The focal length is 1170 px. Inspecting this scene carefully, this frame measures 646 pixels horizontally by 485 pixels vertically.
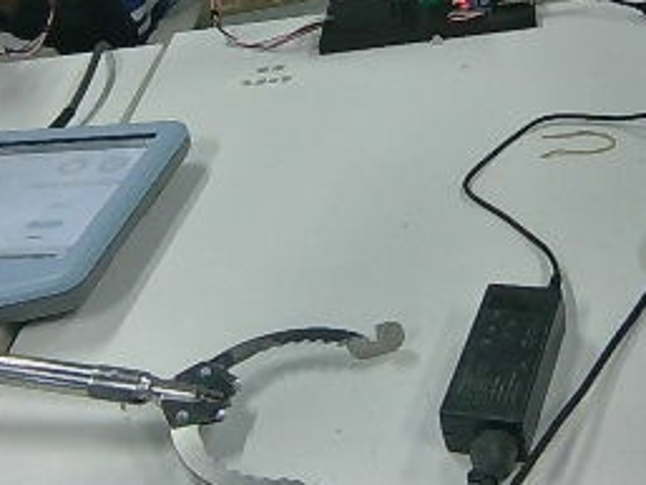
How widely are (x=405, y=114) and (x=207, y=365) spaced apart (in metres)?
0.31

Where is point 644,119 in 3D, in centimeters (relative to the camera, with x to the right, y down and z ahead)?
(23.9, -9.1, 85.3)

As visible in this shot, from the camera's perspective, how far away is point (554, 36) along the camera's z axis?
0.98 meters

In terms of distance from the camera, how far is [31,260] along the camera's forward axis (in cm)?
80.5

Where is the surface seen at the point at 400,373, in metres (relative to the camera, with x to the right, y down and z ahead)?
(0.045, 0.075, 0.688)

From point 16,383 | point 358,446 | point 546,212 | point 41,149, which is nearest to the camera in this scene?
point 358,446

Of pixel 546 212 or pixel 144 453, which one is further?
pixel 546 212

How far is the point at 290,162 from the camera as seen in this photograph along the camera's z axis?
0.91m

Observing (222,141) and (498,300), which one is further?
(222,141)

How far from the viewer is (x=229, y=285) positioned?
791mm

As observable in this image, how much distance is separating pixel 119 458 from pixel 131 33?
2.347ft

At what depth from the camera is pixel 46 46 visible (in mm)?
1232

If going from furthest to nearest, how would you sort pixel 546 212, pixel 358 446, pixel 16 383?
pixel 546 212, pixel 16 383, pixel 358 446

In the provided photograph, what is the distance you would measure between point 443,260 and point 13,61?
23.35 inches

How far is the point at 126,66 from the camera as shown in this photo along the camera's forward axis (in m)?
1.11

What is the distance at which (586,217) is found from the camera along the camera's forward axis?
771 millimetres

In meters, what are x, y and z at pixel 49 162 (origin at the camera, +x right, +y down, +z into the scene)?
(-0.212, -0.063, 0.920)

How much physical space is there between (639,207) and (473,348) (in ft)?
0.62

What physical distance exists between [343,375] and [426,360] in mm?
49

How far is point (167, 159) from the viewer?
0.88m

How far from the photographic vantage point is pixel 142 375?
0.69 metres

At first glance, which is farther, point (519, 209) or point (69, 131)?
point (69, 131)

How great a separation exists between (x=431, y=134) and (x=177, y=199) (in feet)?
0.66
